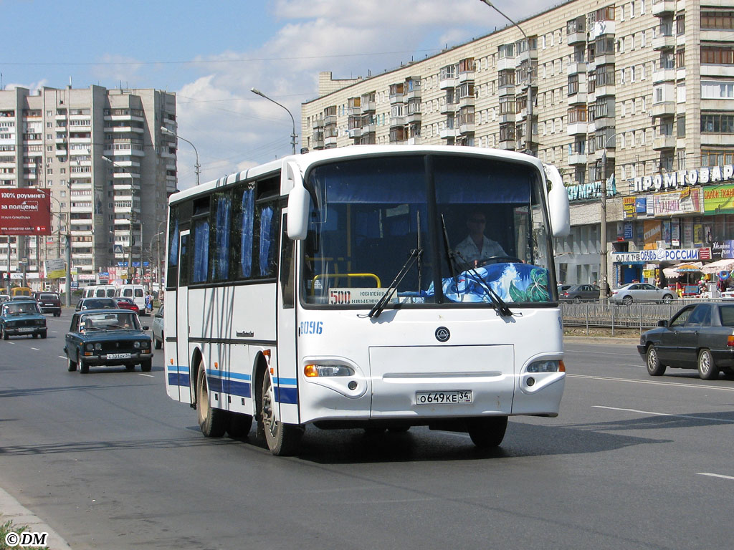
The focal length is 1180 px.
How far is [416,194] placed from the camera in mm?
10922

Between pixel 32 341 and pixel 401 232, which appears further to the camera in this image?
pixel 32 341

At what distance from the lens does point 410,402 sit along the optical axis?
10586 millimetres

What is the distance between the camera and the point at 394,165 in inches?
433

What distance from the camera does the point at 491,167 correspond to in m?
11.3

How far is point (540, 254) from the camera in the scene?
36.8ft

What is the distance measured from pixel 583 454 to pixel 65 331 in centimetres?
5080

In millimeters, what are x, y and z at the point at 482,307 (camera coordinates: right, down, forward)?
(1056, 299, 10828)

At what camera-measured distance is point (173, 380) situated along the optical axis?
1509 centimetres

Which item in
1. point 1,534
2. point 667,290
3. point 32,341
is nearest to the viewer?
point 1,534

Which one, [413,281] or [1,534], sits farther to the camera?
[413,281]

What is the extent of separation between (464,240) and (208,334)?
13.1 ft

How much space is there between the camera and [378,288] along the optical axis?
10.6 meters

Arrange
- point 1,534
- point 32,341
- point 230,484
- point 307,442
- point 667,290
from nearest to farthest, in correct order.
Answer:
1. point 1,534
2. point 230,484
3. point 307,442
4. point 32,341
5. point 667,290

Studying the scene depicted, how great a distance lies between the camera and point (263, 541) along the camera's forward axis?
729cm

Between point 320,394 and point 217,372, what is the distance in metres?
3.08

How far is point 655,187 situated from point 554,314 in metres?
66.3

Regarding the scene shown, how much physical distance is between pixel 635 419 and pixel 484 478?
5.71 metres

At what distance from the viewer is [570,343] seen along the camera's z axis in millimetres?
41531

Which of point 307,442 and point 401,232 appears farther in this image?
point 307,442

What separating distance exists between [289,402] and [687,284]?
62.7 m

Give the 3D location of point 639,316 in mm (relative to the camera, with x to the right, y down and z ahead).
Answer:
(9399, 1449, 40750)

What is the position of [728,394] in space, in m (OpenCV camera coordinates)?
(5.81, 1.93, 18.95)
